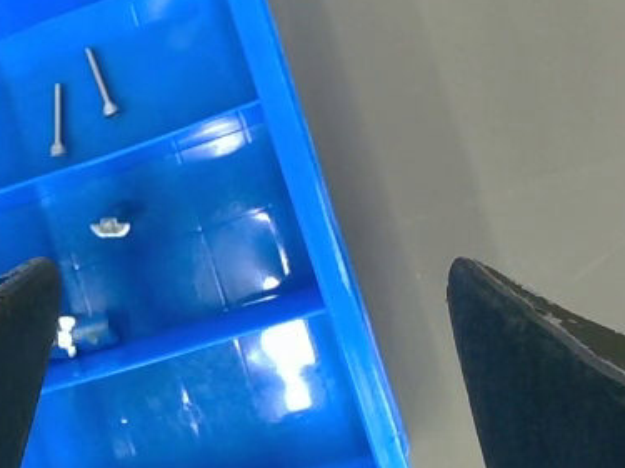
Q: I want the one farther from the camera, point 55,313 or point 92,403.
[1] point 55,313 [2] point 92,403
A: [2]
Q: closest to cam between point 22,130 and point 340,255?
[1] point 340,255 [2] point 22,130
A: [1]
Q: What's the spatial distance between point 74,40 and point 367,273?
[1] 7.1 inches [2] 1.9 inches [3] 3.7 inches
A: [1]
Q: Say how far point 340,255 is from point 55,313.
[1] 7.1 inches [2] 12.3 inches [3] 2.4 inches [4] 4.1 inches
A: [4]
